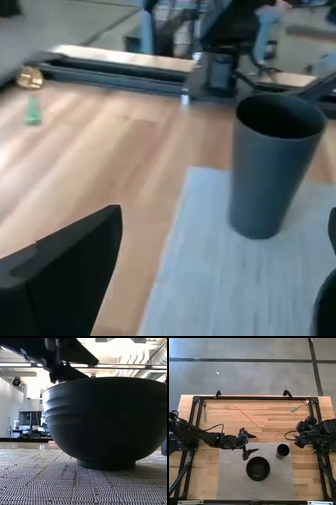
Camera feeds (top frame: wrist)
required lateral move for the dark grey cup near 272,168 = right
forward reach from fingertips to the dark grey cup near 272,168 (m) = 0.13
